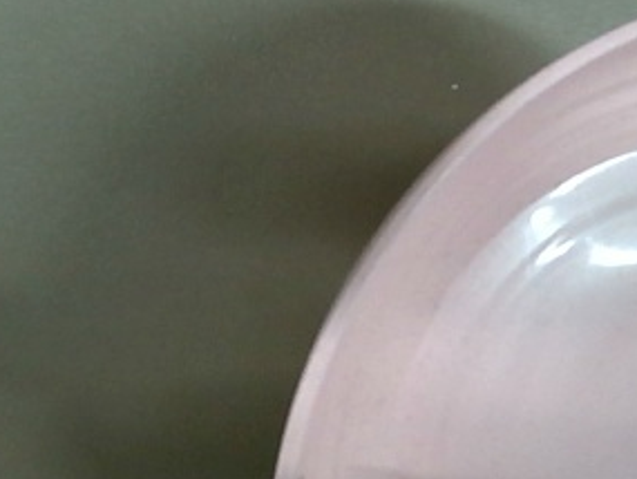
Question: Checking: how far is the surface at (369, 477) from my camera right now? Use centimeters.
Answer: 16.7cm

Question: Quick one: depth of the surface at (383, 265)? Use centimeters.
Answer: 15.2cm

Question: What's the distance from my viewpoint to the surface at (479, 370)? Use centimeters.
Answer: 16.8cm

Question: Tell me how far into the scene the surface at (211, 285) sits, measured from the camera. Use centimeters.
Answer: 26.4cm

Question: Estimate, in the real 3D scene, the distance from the surface at (369, 477) to the surface at (479, 370). Use centimeters.
Answer: 3.0cm

Question: Which of the surface at (345, 269) and the surface at (595, 59) is the camera farther from?
Answer: the surface at (345, 269)

Question: Where along the depth axis is the surface at (302, 312), counting from the camera? Use centimeters.
Answer: 27.0cm

